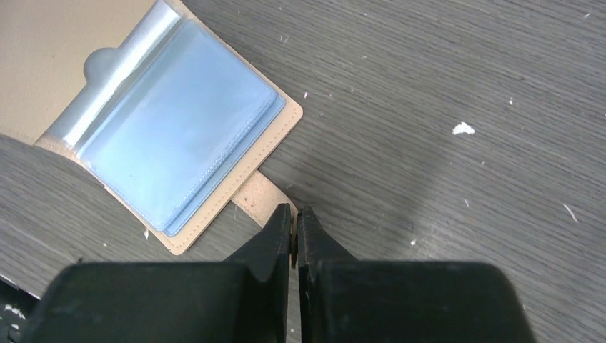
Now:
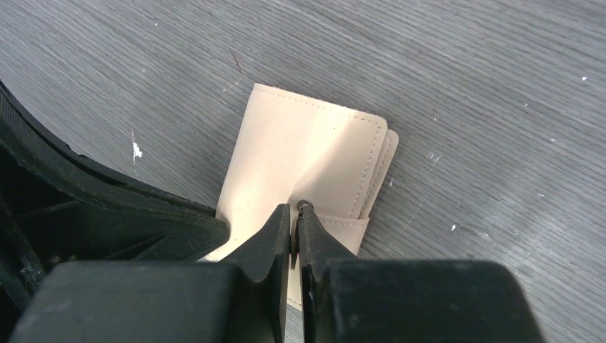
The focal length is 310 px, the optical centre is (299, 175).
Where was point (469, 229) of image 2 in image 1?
[318, 94]
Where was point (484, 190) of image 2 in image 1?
[325, 60]
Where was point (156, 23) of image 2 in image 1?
out of view
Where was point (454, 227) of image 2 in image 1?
[306, 95]
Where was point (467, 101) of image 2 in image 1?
out of view
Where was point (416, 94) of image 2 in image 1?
out of view
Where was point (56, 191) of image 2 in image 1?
moved
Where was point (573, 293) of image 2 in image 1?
[398, 130]
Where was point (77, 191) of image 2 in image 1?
moved
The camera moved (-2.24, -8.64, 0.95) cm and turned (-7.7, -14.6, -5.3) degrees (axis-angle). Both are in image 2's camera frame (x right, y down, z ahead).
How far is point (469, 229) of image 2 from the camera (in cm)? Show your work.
In image 1: (318, 94)
Lens distortion: small
Corrected for the turn = (318, 94) rotated by (7.7, 14.6, 5.3) degrees = (414, 48)
Disparity in y = 48 - 229 = -181 px
Pixels from centre = 48 - 175 = -127 px
Depth = (focal length * move down - pixels from centre * move ahead) / disparity = (310 * (-8.64) - (-127) * 0.95) / (-181) = (-2678.4 - (-120.65)) / (-181) = -2557.75 / (-181) = 14.1 cm
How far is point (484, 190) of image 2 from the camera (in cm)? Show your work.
In image 1: (325, 60)
Lens distortion: small
Corrected for the turn = (325, 60) rotated by (7.7, 14.6, 5.3) degrees = (427, 8)
Disparity in y = 8 - 190 = -182 px
Pixels from centre = 8 - 175 = -167 px
Depth = (focal length * move down - pixels from centre * move ahead) / disparity = (310 * (-8.64) - (-167) * 0.95) / (-182) = (-2678.4 - (-158.65)) / (-182) = -2519.75 / (-182) = 13.8 cm
